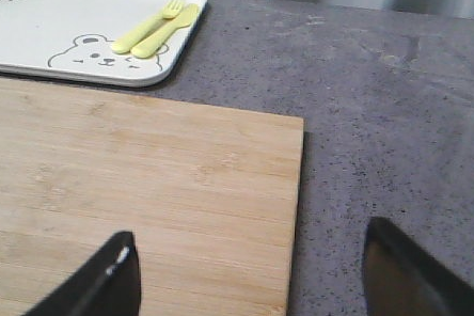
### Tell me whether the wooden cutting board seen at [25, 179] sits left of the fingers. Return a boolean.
True

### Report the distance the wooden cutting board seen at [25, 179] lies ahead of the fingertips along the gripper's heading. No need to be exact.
0.22m.

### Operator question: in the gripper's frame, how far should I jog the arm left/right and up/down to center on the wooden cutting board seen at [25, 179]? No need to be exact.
Left: 0.15m, then down: 0.09m.

